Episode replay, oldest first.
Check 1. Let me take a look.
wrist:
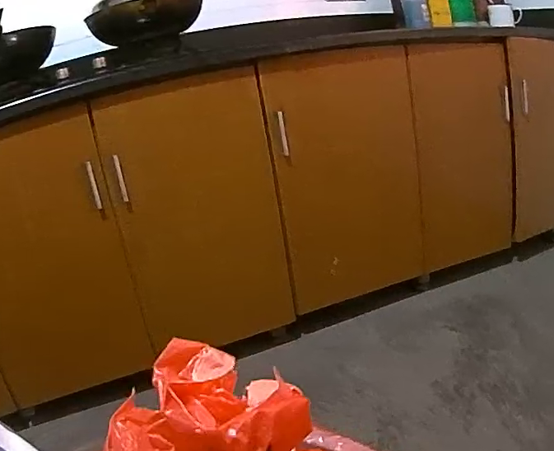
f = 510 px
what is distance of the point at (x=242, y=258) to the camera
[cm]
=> 120.2 cm
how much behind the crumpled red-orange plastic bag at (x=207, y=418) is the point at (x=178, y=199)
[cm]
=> 99.1 cm
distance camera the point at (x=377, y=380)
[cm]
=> 111.2 cm
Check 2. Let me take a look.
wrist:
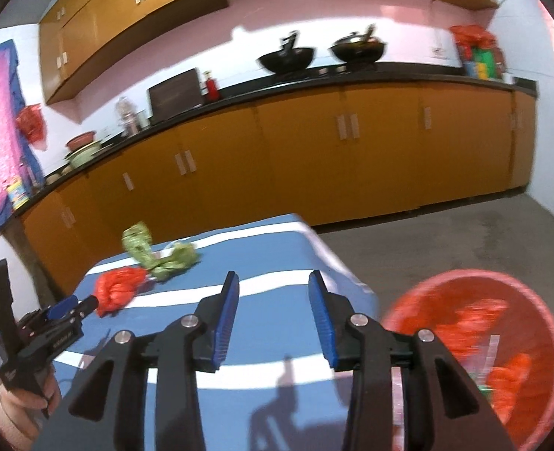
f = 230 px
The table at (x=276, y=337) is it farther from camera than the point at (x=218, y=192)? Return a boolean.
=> False
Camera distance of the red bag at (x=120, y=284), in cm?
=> 31.2 cm
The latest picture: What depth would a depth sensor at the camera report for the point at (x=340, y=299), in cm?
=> 9.3 cm
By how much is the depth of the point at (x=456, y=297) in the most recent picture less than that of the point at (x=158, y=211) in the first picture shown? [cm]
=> 86.7 cm
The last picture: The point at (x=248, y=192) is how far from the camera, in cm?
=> 107.4 cm
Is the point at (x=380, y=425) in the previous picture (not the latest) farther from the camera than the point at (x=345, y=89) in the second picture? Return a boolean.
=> True
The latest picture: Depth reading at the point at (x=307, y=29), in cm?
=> 104.2 cm
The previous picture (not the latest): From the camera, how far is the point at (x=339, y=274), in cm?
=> 131.6 cm
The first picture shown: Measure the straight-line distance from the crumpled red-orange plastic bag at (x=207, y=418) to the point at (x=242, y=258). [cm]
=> 108.6 cm
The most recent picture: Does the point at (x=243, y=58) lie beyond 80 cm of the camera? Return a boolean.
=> True
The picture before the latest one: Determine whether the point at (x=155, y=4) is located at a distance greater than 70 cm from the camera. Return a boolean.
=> True
